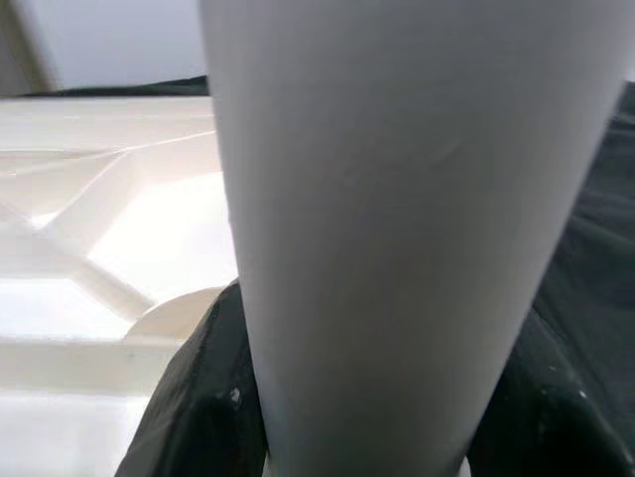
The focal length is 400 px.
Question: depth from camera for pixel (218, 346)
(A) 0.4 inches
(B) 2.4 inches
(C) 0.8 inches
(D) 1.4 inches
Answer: B

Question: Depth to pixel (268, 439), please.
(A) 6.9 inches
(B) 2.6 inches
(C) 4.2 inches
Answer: B

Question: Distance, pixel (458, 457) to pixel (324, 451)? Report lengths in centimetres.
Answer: 2.1 centimetres.

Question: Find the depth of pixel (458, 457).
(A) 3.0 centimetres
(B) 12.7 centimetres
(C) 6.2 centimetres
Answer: C

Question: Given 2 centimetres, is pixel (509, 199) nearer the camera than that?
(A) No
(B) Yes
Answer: A

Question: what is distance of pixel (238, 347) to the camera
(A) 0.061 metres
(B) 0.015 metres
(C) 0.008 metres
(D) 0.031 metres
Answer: A

